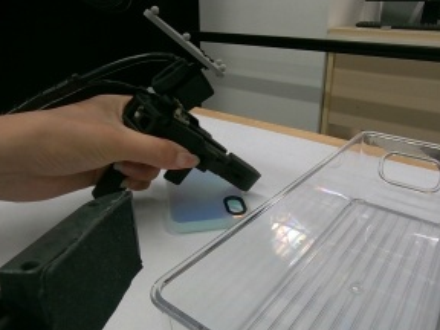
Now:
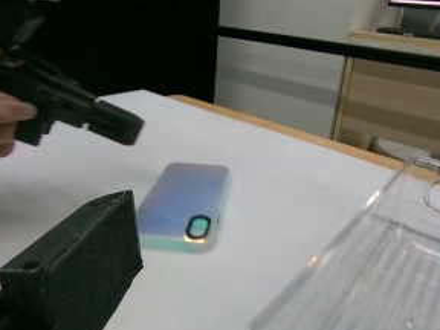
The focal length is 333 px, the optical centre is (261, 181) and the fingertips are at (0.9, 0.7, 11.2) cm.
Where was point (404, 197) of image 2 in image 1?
[359, 174]
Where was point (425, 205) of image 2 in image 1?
[381, 180]
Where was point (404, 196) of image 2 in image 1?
[359, 173]
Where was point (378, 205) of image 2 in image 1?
[327, 180]
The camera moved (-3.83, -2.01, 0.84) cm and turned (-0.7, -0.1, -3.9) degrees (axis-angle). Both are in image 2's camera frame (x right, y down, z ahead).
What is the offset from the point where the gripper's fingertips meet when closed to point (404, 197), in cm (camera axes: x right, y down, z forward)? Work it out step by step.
Match in image 1: (359, 174)
Lens distortion: small
With the camera's turn undone = (359, 174) rotated by (0.7, 0.1, 3.9) degrees = (360, 177)
Parallax in x = 360 - 404 = -44 px
Pixels from centre = 360 - 261 = 99 px
Depth = (focal length * move right - pixels from centre * move ahead) / parallax = (333 * (-3.83) - 99 * 0.84) / (-44) = (-1275.39 - 83.16) / (-44) = -1358.55 / (-44) = 30.9 cm
Right of the camera = (x - centre x) * depth / focal length = (404 - 261) * 30.9 / 333 = 13.3 cm
Down from the camera = (y - centre y) * depth / focal length = (197 - 181) * 30.9 / 333 = 1.5 cm
Offset = (right, down, depth) - fingertips = (13.3, 1.5, 30.9) - (0.9, 0.7, 11.2) = (12.4, 0.8, 19.7) cm
If I closed now, would that point be between the fingertips? no
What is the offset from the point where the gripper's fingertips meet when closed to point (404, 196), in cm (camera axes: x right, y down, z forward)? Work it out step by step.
Match in image 1: (359, 173)
Lens distortion: small
With the camera's turn undone = (359, 173) rotated by (0.7, 0.1, 3.9) degrees = (360, 176)
Parallax in x = 360 - 404 = -44 px
Pixels from centre = 360 - 261 = 99 px
Depth = (focal length * move right - pixels from centre * move ahead) / parallax = (333 * (-3.83) - 99 * 0.84) / (-44) = (-1275.39 - 83.16) / (-44) = -1358.55 / (-44) = 30.9 cm
Right of the camera = (x - centre x) * depth / focal length = (404 - 261) * 30.9 / 333 = 13.3 cm
Down from the camera = (y - centre y) * depth / focal length = (196 - 181) * 30.9 / 333 = 1.4 cm
Offset = (right, down, depth) - fingertips = (13.3, 1.4, 30.9) - (0.9, 0.7, 11.2) = (12.4, 0.7, 19.7) cm
If I closed now, would that point be between the fingertips? no
